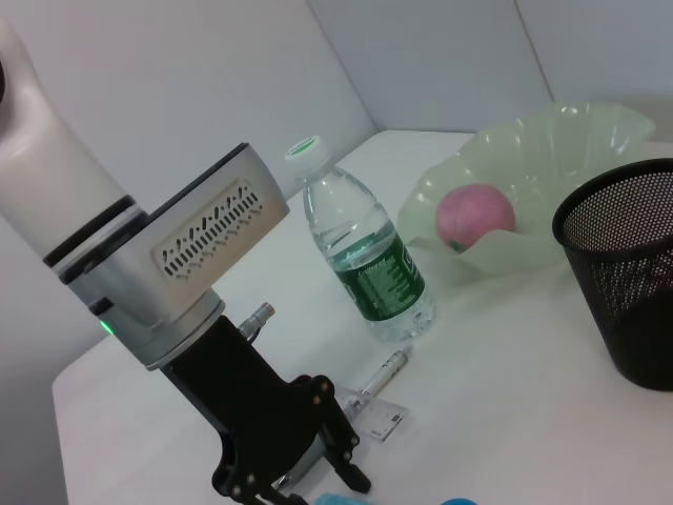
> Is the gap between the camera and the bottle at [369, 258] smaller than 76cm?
Yes
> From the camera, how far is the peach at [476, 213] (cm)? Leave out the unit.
53
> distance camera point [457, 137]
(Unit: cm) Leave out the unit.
82
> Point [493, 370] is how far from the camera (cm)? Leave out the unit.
45
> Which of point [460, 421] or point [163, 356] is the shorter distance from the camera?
point [163, 356]
